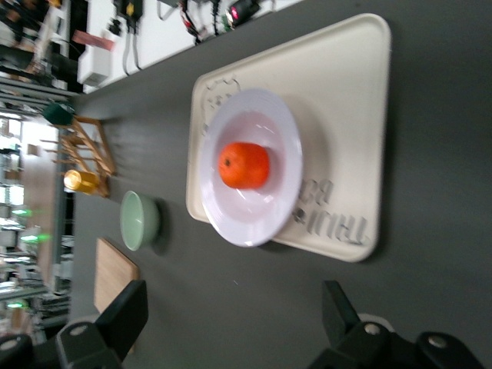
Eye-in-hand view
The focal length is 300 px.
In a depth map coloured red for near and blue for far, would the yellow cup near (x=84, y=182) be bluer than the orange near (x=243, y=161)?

yes

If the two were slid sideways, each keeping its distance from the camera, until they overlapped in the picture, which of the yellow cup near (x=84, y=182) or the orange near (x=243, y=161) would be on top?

the orange

